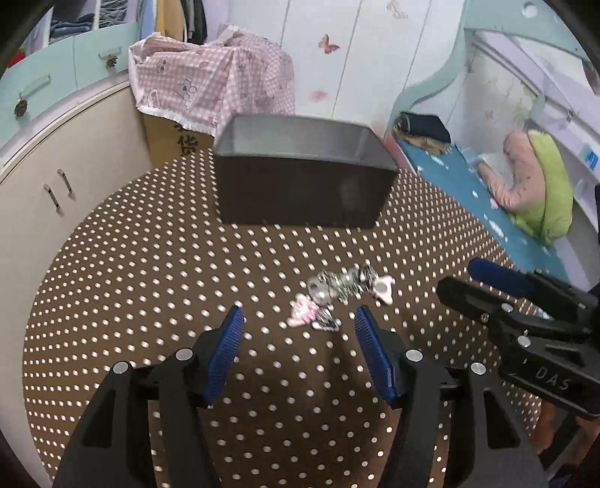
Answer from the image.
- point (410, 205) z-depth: 0.252 meters
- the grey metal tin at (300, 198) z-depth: 0.179 meters
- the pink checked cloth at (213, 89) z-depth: 0.585 meters
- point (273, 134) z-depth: 0.221 meters
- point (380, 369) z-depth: 0.075 meters
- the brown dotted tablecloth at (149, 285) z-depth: 0.147 meters
